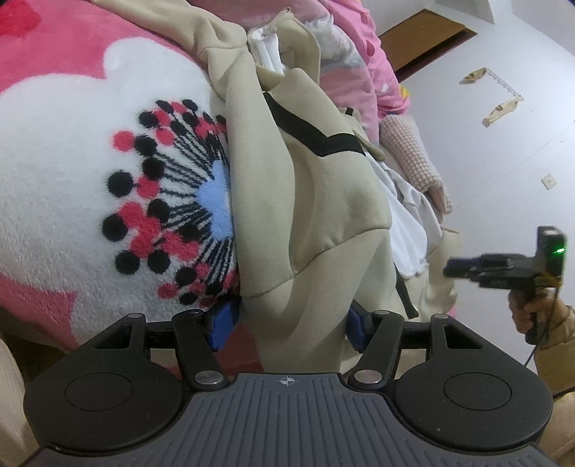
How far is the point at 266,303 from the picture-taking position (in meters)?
0.120

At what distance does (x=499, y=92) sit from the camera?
4.484ft

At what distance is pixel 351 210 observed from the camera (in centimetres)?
13.0

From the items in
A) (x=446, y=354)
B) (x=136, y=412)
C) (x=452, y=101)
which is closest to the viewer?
(x=136, y=412)

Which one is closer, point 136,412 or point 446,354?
point 136,412

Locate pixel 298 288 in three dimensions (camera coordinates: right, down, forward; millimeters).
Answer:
(2, 22, 122)

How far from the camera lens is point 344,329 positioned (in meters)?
0.118

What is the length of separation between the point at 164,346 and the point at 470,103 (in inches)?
89.74

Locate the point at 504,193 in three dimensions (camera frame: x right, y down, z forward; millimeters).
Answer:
(1310, -288, 1264)

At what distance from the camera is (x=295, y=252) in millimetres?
129

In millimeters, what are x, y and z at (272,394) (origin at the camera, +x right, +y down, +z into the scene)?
(-5, 37, 57)

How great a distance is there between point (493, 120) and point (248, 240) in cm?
210.8

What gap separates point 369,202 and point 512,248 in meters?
1.609

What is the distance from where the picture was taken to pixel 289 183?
0.435 feet

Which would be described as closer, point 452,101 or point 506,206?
point 506,206

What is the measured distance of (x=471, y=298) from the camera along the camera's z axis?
126.8 centimetres

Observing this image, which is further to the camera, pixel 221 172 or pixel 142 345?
pixel 221 172

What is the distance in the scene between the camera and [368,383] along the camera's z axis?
0.060 m

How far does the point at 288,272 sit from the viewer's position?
12.4 centimetres

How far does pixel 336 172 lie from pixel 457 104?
2.165 meters

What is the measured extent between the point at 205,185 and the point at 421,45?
286.6 cm

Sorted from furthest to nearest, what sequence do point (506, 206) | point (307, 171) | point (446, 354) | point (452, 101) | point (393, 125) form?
1. point (452, 101)
2. point (506, 206)
3. point (393, 125)
4. point (307, 171)
5. point (446, 354)
